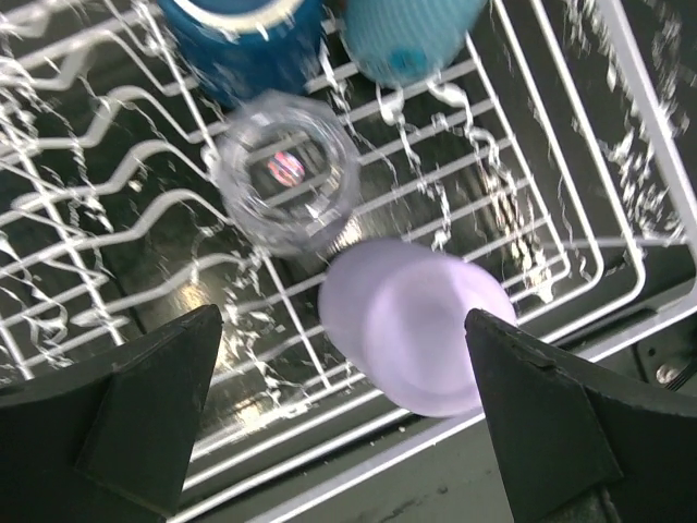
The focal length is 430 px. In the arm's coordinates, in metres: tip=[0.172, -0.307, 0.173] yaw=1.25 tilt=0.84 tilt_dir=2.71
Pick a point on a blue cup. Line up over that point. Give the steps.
Blue cup: at (245, 48)
Where the gripper would land: (323, 289)
Gap right in the image ≈ -0.042 m
Gap up in the image ≈ 0.119 m
Image right, in the arm's axes = (cos(yaw), sin(yaw)) = (cos(1.25), sin(1.25)) = (0.315, 0.949)
Image up, in the arm's axes = (-sin(yaw), cos(yaw)) = (-0.949, 0.315)
Move = gap right × image right + gap up × image up = -0.042 × (0.315, 0.949) + 0.119 × (-0.949, 0.315) = (-0.126, -0.002) m
Goal = tip + move = (0.172, -0.307) + (-0.126, -0.002) = (0.046, -0.309) m
Length of the move = √((-0.126)² + (-0.002)²) = 0.126 m
Lined up already (within 0.02 m)? 0.126 ≥ 0.02, so no
